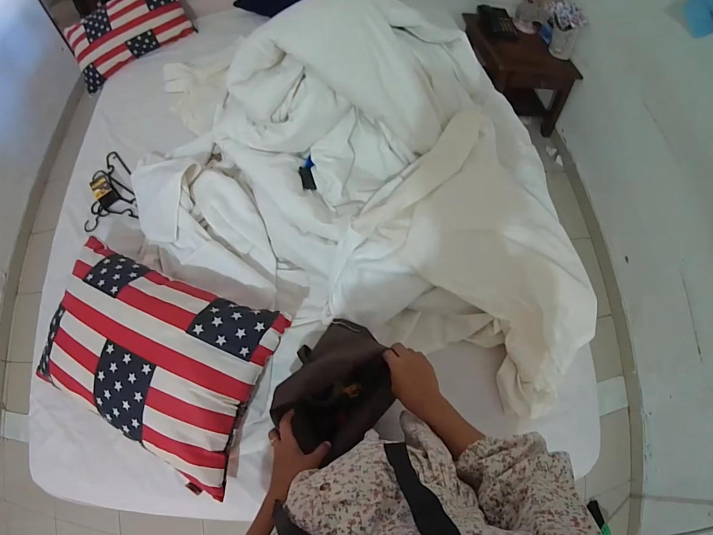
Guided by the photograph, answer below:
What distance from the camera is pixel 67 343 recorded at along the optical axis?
64.2cm

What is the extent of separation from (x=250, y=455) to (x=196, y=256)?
1.517 ft

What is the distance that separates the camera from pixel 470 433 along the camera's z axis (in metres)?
0.510

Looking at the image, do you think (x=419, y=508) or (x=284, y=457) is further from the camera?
(x=284, y=457)

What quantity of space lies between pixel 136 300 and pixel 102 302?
87 millimetres

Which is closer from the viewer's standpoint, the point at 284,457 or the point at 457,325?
the point at 284,457

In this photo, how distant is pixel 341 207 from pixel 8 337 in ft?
6.298

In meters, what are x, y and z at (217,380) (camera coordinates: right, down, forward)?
(-0.250, 0.209, 0.650)

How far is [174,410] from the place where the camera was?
24.00 inches

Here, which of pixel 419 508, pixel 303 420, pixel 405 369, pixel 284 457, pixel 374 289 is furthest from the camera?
pixel 374 289

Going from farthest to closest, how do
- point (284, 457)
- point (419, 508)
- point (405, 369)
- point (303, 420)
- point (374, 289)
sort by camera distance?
point (374, 289) > point (303, 420) > point (405, 369) > point (284, 457) > point (419, 508)

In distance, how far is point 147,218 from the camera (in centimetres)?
88.2

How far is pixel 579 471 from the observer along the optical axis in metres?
0.756

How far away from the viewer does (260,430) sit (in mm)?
745

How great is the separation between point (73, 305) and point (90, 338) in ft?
0.396

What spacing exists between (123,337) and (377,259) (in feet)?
1.743

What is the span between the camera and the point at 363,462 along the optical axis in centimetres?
38.8

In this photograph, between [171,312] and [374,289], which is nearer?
[171,312]

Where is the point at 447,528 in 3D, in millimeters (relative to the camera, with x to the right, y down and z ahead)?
(77, 189, 231)

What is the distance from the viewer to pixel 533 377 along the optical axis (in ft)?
2.553

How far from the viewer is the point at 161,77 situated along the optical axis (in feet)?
4.041

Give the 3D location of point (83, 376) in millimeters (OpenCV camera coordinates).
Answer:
(-546, 227, 615)

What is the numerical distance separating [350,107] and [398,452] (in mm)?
742
